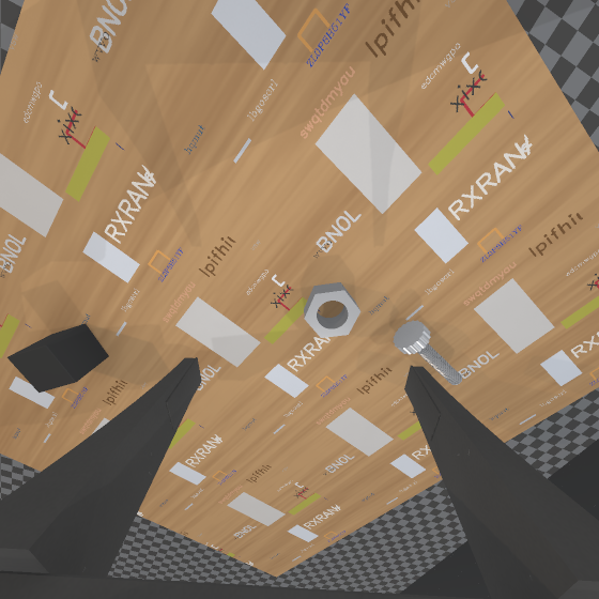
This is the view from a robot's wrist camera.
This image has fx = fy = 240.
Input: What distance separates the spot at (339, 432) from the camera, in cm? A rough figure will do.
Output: 22
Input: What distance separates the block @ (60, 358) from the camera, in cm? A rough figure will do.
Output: 16
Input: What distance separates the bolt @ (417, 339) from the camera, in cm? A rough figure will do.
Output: 16
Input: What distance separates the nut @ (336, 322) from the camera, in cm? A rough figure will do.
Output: 17
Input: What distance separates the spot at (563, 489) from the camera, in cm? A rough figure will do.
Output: 141
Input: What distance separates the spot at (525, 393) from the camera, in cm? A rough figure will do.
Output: 20
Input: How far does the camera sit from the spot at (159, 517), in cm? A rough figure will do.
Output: 27
